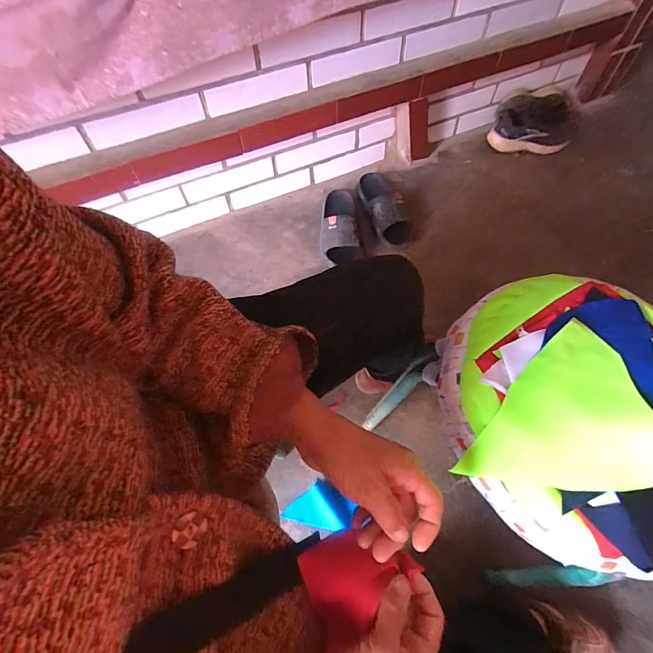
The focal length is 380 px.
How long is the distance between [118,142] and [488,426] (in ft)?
2.919

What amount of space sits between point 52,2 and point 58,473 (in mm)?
687

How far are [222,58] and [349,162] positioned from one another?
48.9cm

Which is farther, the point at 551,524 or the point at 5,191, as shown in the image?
the point at 551,524

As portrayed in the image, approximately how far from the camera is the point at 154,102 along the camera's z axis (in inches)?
29.88

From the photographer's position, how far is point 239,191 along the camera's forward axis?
1002mm

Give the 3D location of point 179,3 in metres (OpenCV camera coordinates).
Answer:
(-0.230, -0.505, 0.593)

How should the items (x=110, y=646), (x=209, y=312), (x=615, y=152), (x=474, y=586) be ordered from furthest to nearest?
(x=615, y=152)
(x=474, y=586)
(x=209, y=312)
(x=110, y=646)

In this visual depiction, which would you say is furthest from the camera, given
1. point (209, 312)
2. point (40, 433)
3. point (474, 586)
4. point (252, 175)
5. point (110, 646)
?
point (252, 175)

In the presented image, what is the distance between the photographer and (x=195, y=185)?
928mm

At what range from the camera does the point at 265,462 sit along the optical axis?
0.368 m

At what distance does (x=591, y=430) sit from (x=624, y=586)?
53.3 cm

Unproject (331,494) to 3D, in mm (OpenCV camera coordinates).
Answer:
(10, 318, 718)

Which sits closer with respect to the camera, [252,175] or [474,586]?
[474,586]

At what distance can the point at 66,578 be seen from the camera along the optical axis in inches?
6.35

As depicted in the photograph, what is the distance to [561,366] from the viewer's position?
36.8cm

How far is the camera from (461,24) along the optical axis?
3.004 ft

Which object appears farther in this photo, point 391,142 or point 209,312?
point 391,142

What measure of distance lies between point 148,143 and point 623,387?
2.909ft

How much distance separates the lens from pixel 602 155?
1103mm

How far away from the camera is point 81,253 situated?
23.5 centimetres

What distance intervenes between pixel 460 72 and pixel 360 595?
3.715 ft

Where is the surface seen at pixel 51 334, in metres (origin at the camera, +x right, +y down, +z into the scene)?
(-0.156, 0.005, 0.215)
